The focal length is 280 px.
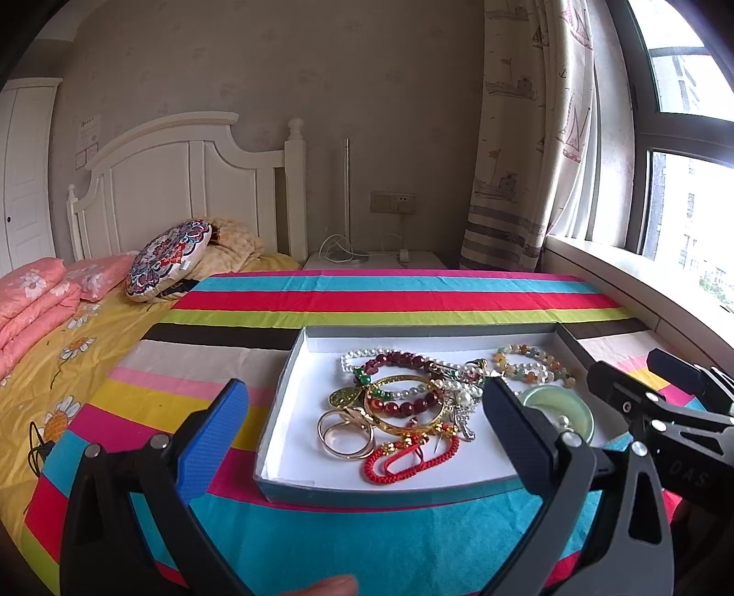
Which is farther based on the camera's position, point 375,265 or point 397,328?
point 375,265

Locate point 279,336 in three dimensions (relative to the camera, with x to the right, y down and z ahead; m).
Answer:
(-0.101, 0.040, 0.318)

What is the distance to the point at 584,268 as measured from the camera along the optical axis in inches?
20.18

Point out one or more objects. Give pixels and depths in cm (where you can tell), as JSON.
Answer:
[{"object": "round cushion", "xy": [167, 259], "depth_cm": 69.0}, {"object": "gold bangle", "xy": [399, 380]}, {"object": "shallow white-lined box", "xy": [294, 366], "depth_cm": 23.5}, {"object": "jade bangle", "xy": [551, 401]}, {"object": "red cord bracelet", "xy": [413, 459]}, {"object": "nightstand", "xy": [372, 261], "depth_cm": 103.0}]

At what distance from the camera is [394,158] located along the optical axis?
102.1cm

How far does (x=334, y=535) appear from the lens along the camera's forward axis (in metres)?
0.12

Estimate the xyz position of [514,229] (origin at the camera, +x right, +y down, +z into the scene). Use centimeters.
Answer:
(46.9, -22.8, 78.7)

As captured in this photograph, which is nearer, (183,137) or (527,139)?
(527,139)

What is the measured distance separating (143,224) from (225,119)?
2.116ft

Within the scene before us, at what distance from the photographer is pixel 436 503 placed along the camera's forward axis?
138 millimetres

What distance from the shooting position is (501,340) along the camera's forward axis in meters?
0.28

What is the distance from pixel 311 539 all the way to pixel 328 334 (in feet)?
0.63

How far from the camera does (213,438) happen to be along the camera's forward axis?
7.6cm

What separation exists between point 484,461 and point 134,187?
5.193ft

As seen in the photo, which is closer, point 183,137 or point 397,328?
point 397,328

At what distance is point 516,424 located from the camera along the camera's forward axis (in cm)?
7.9

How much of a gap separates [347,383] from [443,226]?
1.04 m

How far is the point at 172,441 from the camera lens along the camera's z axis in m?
0.06
